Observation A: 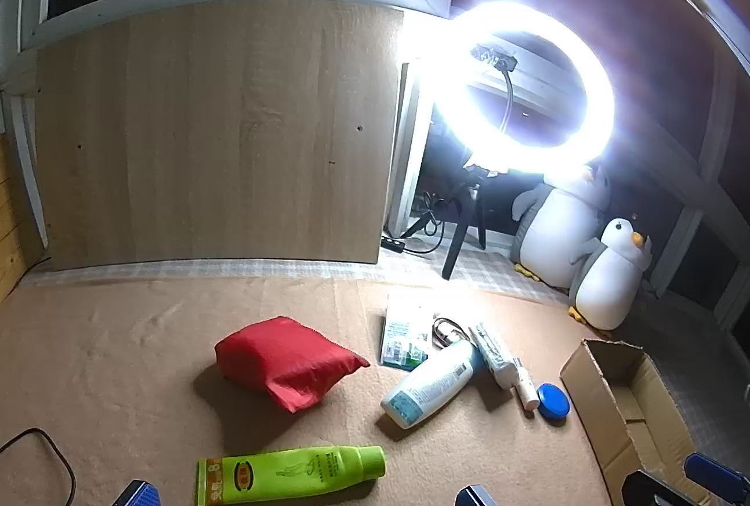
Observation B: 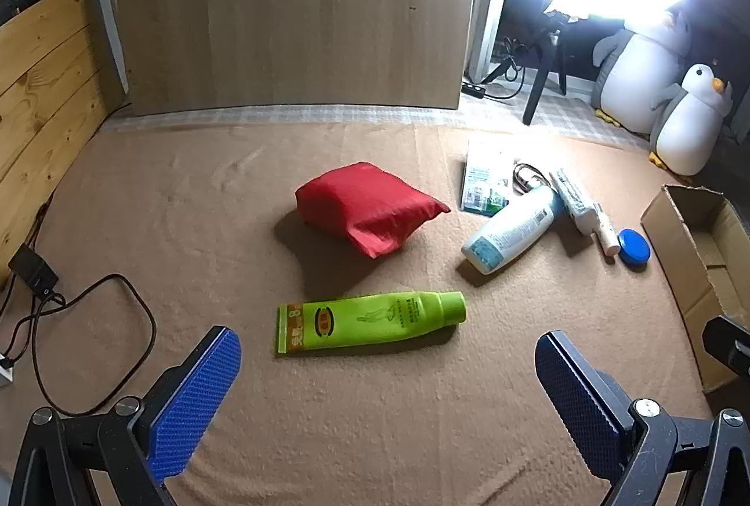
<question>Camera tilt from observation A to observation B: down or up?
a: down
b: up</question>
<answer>a</answer>
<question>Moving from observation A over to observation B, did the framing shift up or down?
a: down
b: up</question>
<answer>a</answer>
